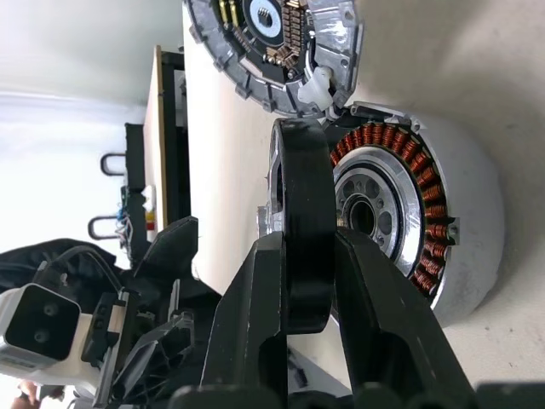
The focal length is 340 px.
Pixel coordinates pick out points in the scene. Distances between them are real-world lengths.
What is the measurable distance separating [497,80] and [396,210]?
2.14 inches

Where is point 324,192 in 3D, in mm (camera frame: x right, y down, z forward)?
(15, -3, 90)

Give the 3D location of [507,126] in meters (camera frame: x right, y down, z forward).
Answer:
(0.079, -0.026, 0.108)

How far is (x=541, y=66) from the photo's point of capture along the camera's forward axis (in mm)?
101

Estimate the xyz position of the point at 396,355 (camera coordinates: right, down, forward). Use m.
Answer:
(0.024, 0.027, 0.060)

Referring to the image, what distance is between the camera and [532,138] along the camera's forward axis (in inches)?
4.02

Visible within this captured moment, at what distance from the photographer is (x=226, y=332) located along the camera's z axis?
6.1cm

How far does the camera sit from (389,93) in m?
0.154

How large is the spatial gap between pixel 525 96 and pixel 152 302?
22.0cm

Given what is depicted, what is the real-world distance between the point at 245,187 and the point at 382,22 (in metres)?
0.225

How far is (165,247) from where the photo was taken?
231 millimetres

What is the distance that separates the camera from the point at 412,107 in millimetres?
143

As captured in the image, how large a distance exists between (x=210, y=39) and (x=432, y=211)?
12.7 centimetres

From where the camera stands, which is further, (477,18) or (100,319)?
(100,319)

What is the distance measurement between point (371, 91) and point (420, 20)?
0.119ft

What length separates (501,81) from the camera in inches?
4.31

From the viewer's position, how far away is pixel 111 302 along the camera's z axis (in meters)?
0.210

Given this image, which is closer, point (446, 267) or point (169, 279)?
point (446, 267)

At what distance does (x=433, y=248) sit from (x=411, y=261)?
1.1 cm

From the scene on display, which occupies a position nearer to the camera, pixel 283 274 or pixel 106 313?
pixel 283 274

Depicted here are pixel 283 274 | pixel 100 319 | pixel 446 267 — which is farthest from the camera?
pixel 100 319

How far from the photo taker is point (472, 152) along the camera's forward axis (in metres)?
0.108

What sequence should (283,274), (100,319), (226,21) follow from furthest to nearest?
(100,319) > (226,21) > (283,274)
